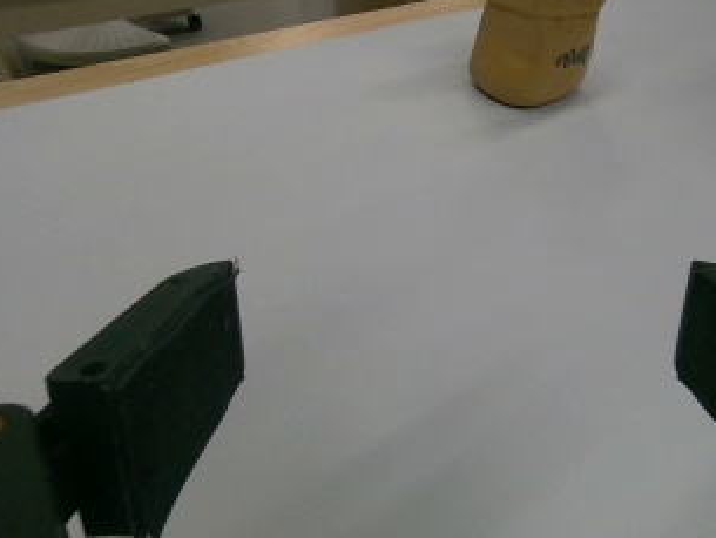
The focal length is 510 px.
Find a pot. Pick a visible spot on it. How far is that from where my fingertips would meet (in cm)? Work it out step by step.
Where the fingertips would meet: pixel (450, 289), depth ≈ 11.4 cm
Pot: pixel (536, 45), depth ≈ 31.8 cm
Forward = object depth - fingertip depth = 31.8 - 11.4 = 20.4 cm
Right of the fingertips ≈ 7.2 cm
Down from the fingertips ≈ -13.9 cm
Distance = √(forward² + right² + down²) = √(20.4² + 7.2² + (-13.9)²) = 25.7 cm
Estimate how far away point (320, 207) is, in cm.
26.3
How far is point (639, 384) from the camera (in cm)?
19.2
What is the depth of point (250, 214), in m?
0.26
